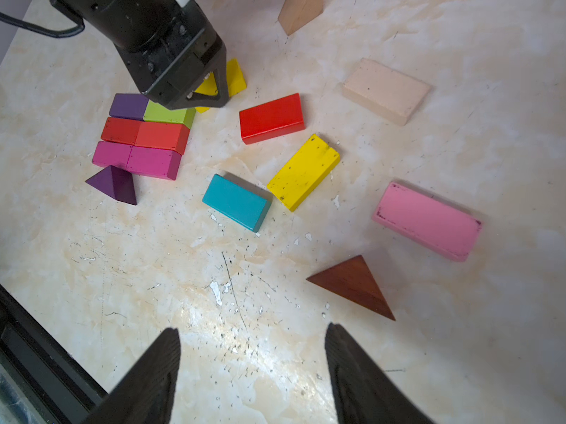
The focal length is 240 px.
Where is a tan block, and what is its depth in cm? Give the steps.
Position in the image: (390, 93)
Endpoints: (352, 73), (417, 107)
Span in pixels = √((417 − 352)² + (107 − 73)²) = 73 px
Physical span ≈ 6.0 cm
Depth = focal length × physical span ÷ span in pixels = 240 × 6.0 ÷ 73 = 19.7 cm
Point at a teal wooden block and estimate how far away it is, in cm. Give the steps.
Position in the image: (227, 198)
Endpoints: (228, 217), (243, 188)
Span in pixels = √((243 − 228)² + (217 − 188)²) = 33 px
Physical span ≈ 2.8 cm
Depth = focal length × physical span ÷ span in pixels = 240 × 2.8 ÷ 33 = 20.4 cm
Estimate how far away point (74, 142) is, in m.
0.343
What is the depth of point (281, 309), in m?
0.203
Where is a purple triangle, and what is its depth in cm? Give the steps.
Position in the image: (112, 180)
Endpoints: (109, 196), (124, 170)
Span in pixels = √((124 − 109)² + (196 − 170)²) = 30 px
Physical span ≈ 3.5 cm
Depth = focal length × physical span ÷ span in pixels = 240 × 3.5 ÷ 30 = 28.0 cm
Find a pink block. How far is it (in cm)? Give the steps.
Position in the image: (440, 227)
Endpoints: (417, 242), (438, 201)
Span in pixels = √((438 − 417)² + (242 − 201)²) = 46 px
Physical span ≈ 3.1 cm
Depth = focal length × physical span ÷ span in pixels = 240 × 3.1 ÷ 46 = 16.2 cm
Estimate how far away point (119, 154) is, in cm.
28.5
